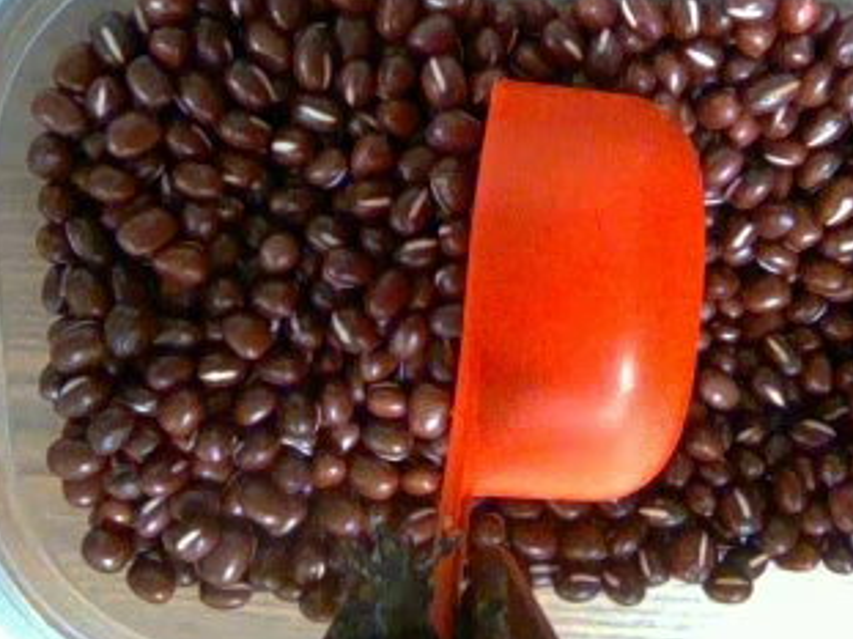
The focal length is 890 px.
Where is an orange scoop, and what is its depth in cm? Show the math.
Position in the image: (588, 231)
Opposite edges: (560, 496), (606, 93)
Span in pixels = √((606 - 560)² + (496 - 93)²) = 406 px
Physical span ≈ 5.2 cm
Depth = focal length × physical span / span in pixels = 890 × 5.2 / 406 = 11.4 cm
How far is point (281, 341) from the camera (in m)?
0.13
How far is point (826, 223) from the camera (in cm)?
13.3
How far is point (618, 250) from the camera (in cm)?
10.6
